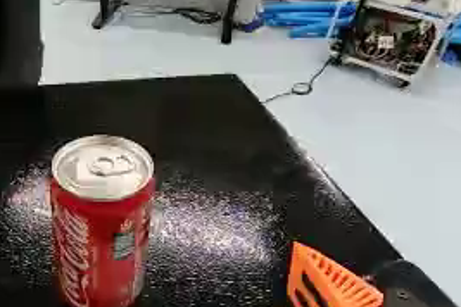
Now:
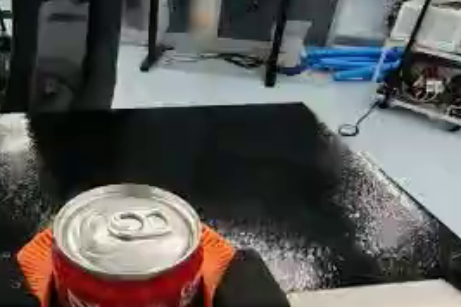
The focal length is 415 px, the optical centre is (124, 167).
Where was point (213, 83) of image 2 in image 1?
[167, 42]
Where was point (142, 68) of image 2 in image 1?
[94, 25]
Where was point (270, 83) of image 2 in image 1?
[226, 40]
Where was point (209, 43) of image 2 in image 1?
out of view
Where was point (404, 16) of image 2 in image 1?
out of view
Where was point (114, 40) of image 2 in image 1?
out of view
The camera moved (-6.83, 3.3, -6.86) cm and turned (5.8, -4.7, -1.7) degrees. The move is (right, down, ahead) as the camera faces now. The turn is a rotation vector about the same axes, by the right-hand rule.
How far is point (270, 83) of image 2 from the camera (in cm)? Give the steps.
Match in image 1: (226, 40)
Lens distortion: small
With the camera's turn undone = (226, 40) rotated by (-5.8, 4.7, 1.7) degrees = (263, 86)
Parallax in x = 263 − 270 = -7 px, too small to triangulate
Estimated depth ≈ 287.3 cm
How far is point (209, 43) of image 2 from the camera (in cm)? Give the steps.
Match in image 1: out of view, so can't triangulate
Estimated depth ≈ 330.5 cm
